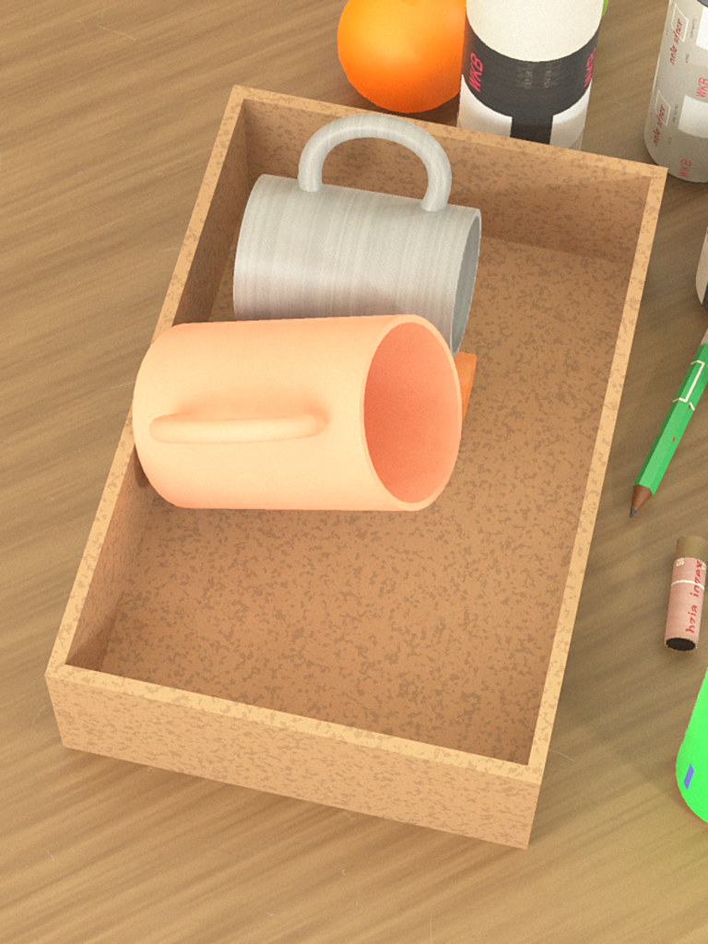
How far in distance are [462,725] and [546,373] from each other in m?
0.179

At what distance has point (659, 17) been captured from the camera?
1.195 metres

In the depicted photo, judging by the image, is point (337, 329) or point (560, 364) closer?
point (337, 329)

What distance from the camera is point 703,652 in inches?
40.50

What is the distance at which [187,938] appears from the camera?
3.170 ft

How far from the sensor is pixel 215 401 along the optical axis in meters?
0.966

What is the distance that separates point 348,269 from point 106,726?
215mm

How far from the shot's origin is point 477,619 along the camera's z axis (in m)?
1.032

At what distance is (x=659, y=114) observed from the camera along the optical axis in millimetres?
1119

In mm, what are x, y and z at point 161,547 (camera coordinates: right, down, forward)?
(-85, 33, 1048)

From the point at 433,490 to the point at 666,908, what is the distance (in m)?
0.196

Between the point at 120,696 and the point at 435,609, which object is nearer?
the point at 120,696

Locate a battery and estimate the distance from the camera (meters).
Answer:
(687, 593), 1.026 meters

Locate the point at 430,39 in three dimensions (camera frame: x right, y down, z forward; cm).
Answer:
(3.6, -20.3, 111.4)

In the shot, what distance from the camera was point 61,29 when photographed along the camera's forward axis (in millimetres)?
1189

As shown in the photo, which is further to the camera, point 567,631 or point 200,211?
point 200,211

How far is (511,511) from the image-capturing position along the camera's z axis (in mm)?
1057

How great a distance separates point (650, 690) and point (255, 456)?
204mm
